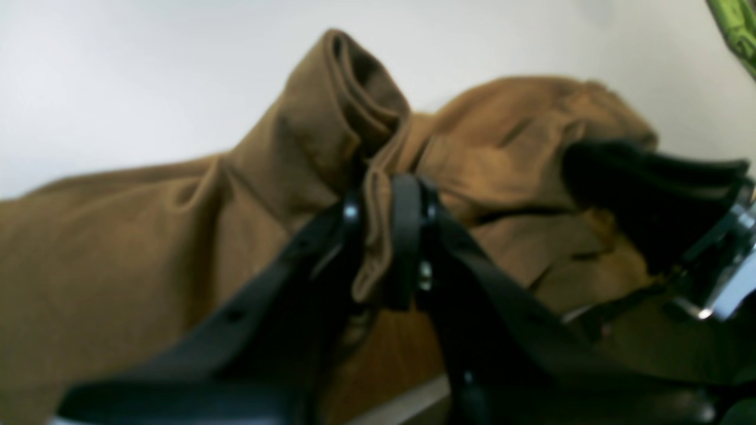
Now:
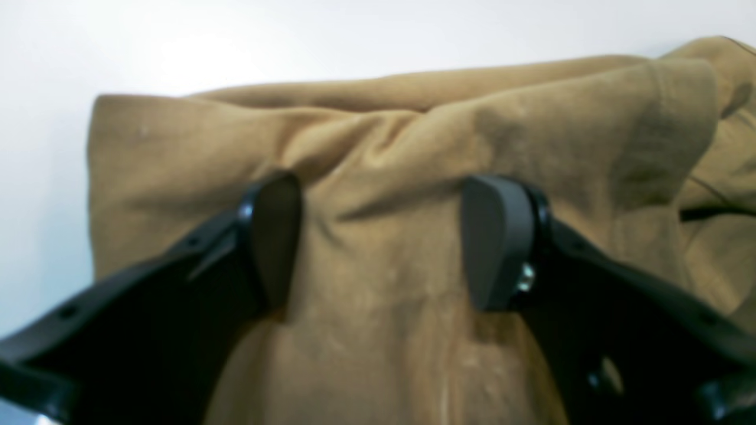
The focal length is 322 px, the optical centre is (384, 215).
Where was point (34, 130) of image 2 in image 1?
out of view
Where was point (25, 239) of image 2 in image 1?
out of view
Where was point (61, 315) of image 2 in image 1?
on the gripper
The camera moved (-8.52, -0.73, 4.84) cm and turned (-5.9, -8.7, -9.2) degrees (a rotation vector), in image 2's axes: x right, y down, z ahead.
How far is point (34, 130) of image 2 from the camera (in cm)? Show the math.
In image 1: out of view, so can't triangulate
Depth by eye ≈ 12.0 cm
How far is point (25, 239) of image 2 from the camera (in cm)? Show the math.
In image 1: out of view, so can't triangulate
Depth by eye ≈ 11.6 cm
